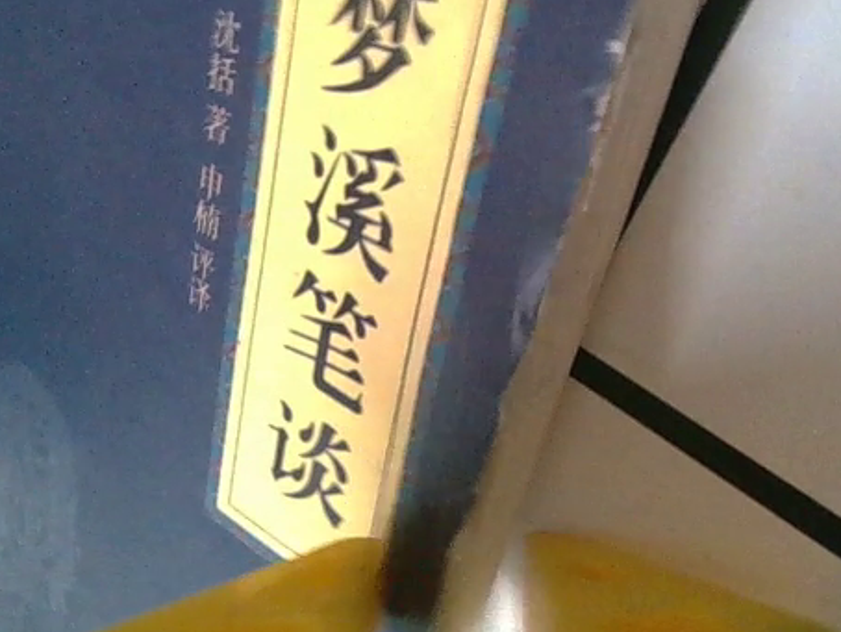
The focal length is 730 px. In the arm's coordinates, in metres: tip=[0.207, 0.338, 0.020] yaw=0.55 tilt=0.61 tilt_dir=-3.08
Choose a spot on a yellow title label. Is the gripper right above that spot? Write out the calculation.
Yellow title label: at (354, 204)
Going straight down, the gripper lands at: (449, 574)
Gap right in the picture ≈ -0.007 m
Gap up in the picture ≈ 0.048 m
Picture right, in the arm's axes = (cos(yaw), sin(yaw)) = (cos(0.55), sin(0.55)) = (0.853, 0.523)
Picture up, in the arm's axes = (-sin(yaw), cos(yaw)) = (-0.523, 0.853)
Move = gap right * picture right + gap up * picture up = -0.007 * (0.853, 0.523) + 0.048 * (-0.523, 0.853) = (-0.031, 0.037) m
Goal = tip + move = (0.207, 0.338) + (-0.031, 0.037) = (0.176, 0.375) m
Length of the move = sqrt((-0.031)^2 + 0.037^2) = 0.048 m
Lined up (within 0.02 m)? 0.048 >= 0.02, so no
